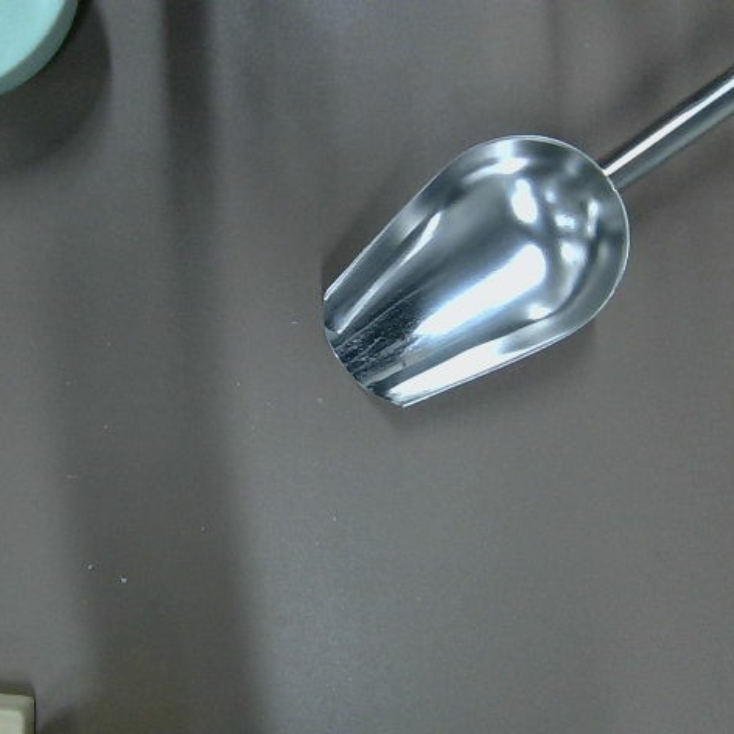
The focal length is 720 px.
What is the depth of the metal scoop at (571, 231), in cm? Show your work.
Actual span ≈ 8.3 cm
Endpoints: (524, 136), (606, 300)
Span in pixels = sqrt((606 - 524)^2 + (300 - 136)^2) = 183 px
Distance from the camera = focal length * actual span / span in pixels = 720 * 8.3 / 183 = 32.7 cm
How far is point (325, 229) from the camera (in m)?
0.373
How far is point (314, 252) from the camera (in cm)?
37.4
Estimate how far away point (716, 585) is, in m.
0.370
